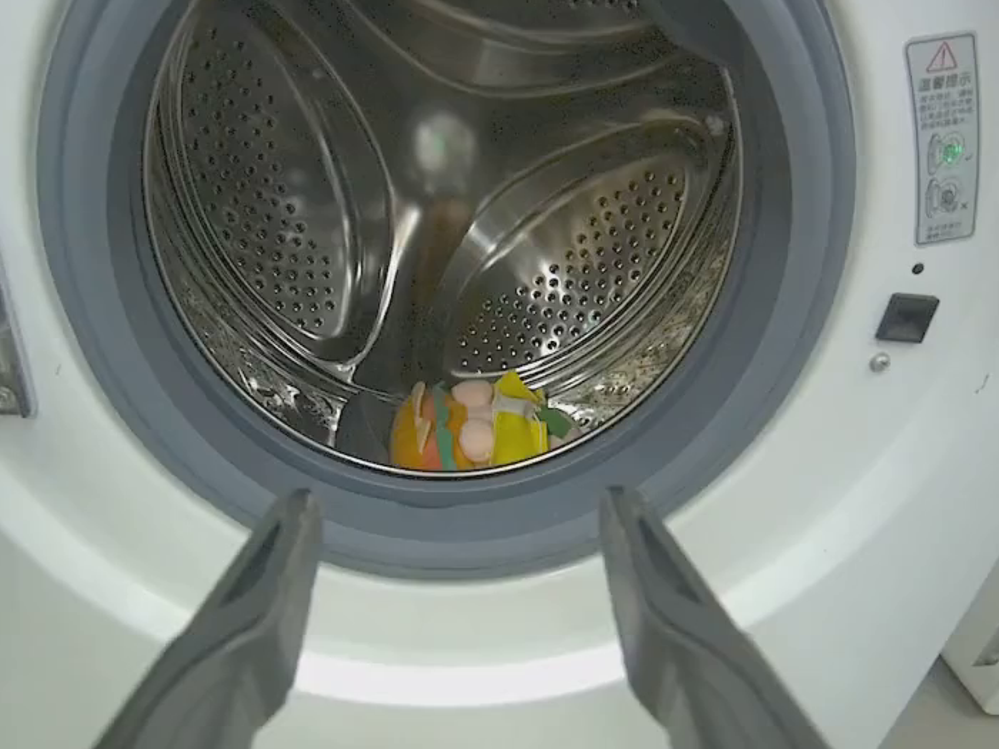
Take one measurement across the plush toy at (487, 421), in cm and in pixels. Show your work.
Actual size ≈ 14.3 cm
Edge pixels: (393, 431), (563, 413)
Size in the image = √((563 - 393)² + (431 - 413)²) = 171 px
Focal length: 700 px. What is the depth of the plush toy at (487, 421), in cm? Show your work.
Distance from the camera = focal length · actual size / size in the image = 700 · 14.3 / 171 = 58.5 cm
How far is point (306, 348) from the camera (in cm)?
69.4
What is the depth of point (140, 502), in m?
0.36
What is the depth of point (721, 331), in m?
0.35
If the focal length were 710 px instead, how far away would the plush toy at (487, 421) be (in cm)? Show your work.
Distance from the camera = focal length · actual size / size in the image = 710 · 14.3 / 171 = 59.4 cm
